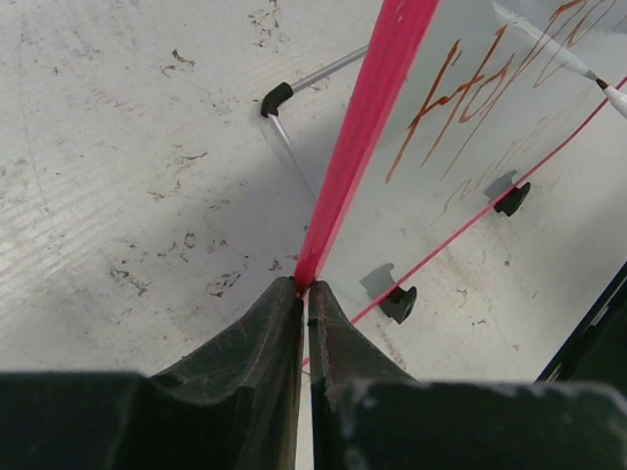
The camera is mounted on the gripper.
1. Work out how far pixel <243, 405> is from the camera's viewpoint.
The camera is separated from pixel <243, 405> by 6.4 cm.
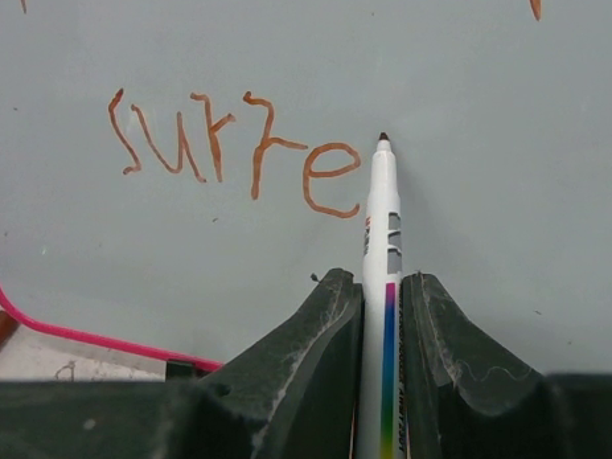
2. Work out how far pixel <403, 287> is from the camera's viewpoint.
The camera is separated from pixel <403, 287> by 13.1 cm.
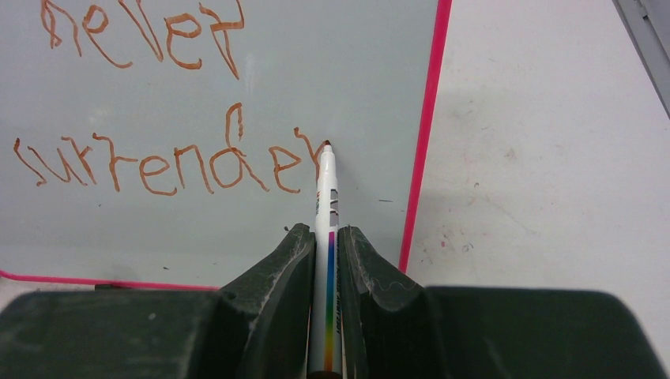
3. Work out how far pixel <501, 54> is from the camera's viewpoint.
The camera is separated from pixel <501, 54> by 42.3 cm.
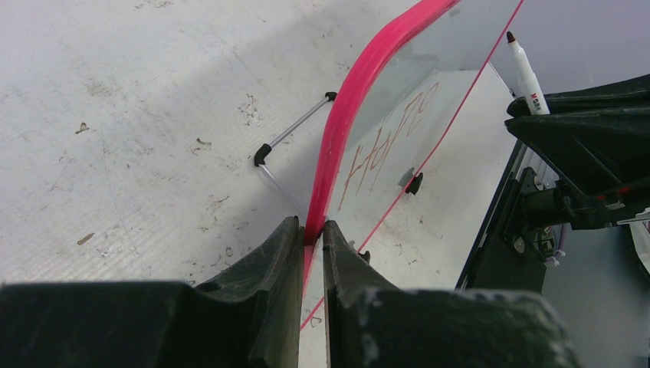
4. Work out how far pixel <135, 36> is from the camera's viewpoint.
The camera is separated from pixel <135, 36> by 31.5 cm.
